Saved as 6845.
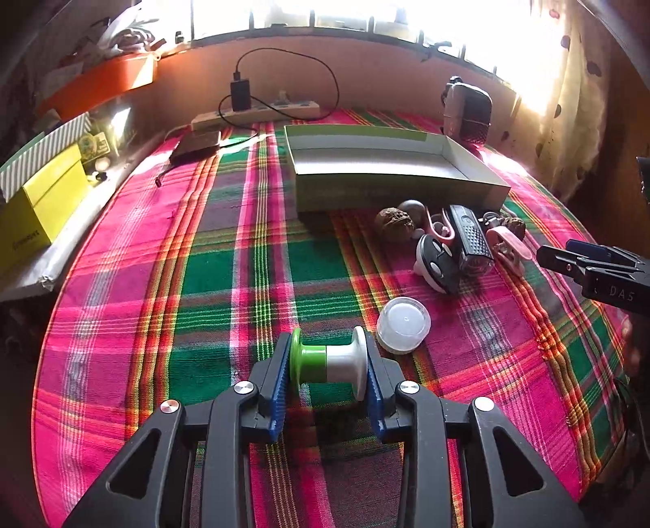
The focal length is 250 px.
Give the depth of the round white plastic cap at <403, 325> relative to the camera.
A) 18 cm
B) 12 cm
B) 12 cm
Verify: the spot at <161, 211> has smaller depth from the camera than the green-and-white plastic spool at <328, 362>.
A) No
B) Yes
A) No
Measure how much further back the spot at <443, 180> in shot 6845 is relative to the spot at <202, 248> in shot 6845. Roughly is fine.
3 cm
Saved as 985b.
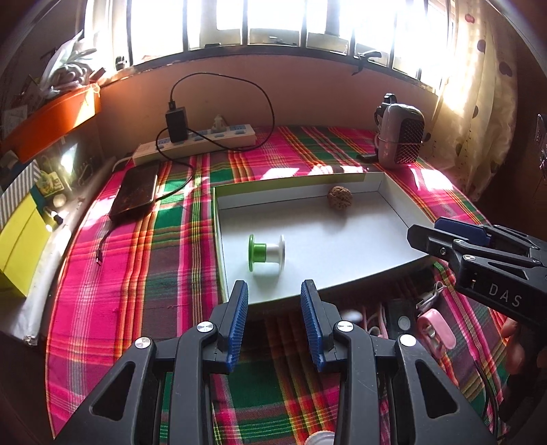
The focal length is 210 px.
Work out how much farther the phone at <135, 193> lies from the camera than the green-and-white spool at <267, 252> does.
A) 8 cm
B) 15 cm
A) 8 cm
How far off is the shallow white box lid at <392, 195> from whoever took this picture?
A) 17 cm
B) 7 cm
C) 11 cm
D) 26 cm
D) 26 cm
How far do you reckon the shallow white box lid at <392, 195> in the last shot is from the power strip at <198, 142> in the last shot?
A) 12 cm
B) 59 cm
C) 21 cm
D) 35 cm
D) 35 cm
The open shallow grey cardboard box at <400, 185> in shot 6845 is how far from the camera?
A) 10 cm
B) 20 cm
B) 20 cm
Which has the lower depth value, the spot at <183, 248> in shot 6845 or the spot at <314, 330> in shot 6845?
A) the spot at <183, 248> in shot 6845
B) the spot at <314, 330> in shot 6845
B) the spot at <314, 330> in shot 6845
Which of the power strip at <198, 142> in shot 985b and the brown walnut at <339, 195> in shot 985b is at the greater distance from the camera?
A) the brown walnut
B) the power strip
B) the power strip
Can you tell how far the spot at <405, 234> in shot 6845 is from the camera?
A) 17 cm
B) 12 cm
A) 17 cm
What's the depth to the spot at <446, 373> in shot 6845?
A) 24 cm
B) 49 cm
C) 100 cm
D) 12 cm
D) 12 cm
